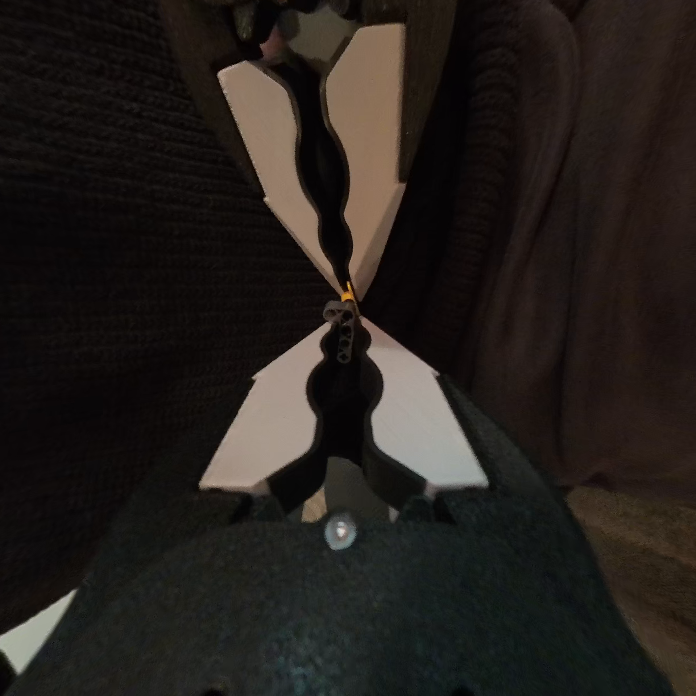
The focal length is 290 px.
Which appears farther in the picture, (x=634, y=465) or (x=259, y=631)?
(x=634, y=465)

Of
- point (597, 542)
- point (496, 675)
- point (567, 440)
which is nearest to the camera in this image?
point (496, 675)

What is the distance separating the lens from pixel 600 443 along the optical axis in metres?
0.13

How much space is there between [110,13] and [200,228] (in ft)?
0.25

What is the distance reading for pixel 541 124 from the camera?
0.402 feet

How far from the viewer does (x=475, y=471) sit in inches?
2.63

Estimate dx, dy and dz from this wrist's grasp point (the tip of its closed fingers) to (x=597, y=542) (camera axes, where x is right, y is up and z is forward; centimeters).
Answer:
(57.3, -46.1, 51.7)

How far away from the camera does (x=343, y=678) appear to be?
1.48 inches

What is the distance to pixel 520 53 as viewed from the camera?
123 mm

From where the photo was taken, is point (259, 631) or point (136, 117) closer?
point (259, 631)

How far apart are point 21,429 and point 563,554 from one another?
184mm

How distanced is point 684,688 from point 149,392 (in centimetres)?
113.4

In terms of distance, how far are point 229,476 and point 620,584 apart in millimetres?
997

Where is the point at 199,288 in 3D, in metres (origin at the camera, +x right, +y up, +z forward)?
(-0.070, 0.028, 0.137)

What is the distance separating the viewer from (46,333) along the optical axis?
4.51 inches

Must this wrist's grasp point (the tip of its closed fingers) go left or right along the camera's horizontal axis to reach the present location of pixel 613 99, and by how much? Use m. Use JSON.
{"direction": "right", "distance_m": 0.098}

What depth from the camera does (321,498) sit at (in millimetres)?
612

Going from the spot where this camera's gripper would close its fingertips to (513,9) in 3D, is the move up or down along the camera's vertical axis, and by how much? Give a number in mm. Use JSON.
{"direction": "up", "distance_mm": 118}

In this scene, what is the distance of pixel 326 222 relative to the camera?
129mm

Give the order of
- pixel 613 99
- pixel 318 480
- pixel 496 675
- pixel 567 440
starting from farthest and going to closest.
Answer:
pixel 567 440 > pixel 613 99 > pixel 318 480 > pixel 496 675

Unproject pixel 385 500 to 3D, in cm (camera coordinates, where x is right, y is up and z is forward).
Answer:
(1.0, -4.0, 7.6)

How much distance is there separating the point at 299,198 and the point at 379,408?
3.52 inches

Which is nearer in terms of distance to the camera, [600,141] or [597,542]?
[600,141]

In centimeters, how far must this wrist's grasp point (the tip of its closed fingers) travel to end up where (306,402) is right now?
7.5

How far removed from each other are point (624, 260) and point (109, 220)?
7.87 inches

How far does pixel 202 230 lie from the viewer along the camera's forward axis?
133 millimetres

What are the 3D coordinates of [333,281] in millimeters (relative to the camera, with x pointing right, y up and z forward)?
(-7, 32, 141)
